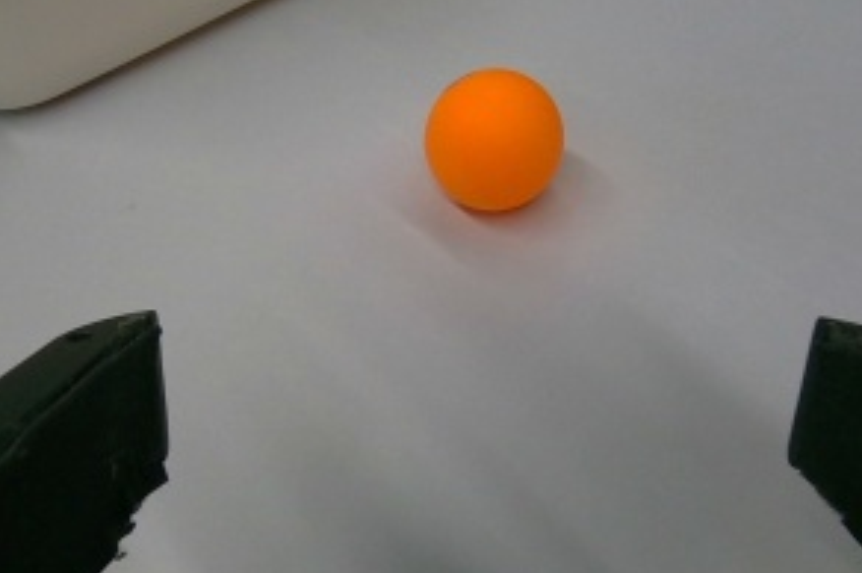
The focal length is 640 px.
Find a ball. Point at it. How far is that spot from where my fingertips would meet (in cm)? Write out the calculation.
Where the fingertips would meet: pixel (463, 320), depth: about 11.2 cm
Ball: pixel (494, 140), depth: about 17.3 cm
Ahead = object depth - fingertip depth = 17.3 - 11.2 = 6.1 cm
Right of the fingertips: about 1.3 cm
Down from the fingertips: about -4.5 cm
Distance = sqrt(ahead^2 + right^2 + down^2) = sqrt(6.1^2 + 1.3^2 + (-4.5)^2) = 7.7 cm
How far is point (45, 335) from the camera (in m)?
0.183
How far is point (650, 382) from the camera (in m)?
0.157
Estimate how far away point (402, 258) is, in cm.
18.9
